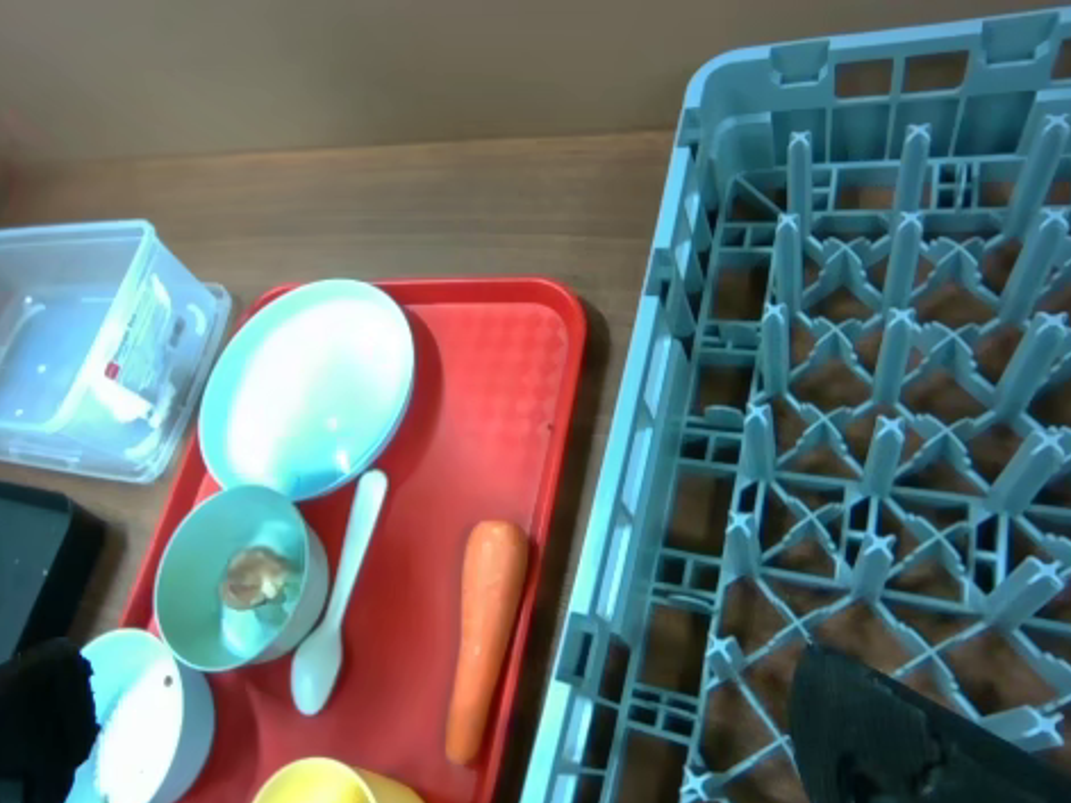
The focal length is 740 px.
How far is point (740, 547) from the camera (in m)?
0.34
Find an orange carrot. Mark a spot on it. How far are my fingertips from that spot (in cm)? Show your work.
Where the fingertips would meet: pixel (436, 678), depth: about 9.5 cm
Orange carrot: pixel (494, 576), depth: about 40.7 cm
Forward = object depth - fingertip depth = 40.7 - 9.5 = 31.2 cm
Right of the fingertips: about 3.1 cm
Down from the fingertips: about 5.8 cm
Distance = sqrt(forward^2 + right^2 + down^2) = sqrt(31.2^2 + 3.1^2 + 5.8^2) = 31.9 cm
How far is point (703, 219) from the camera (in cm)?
43.2
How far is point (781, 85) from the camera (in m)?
0.41
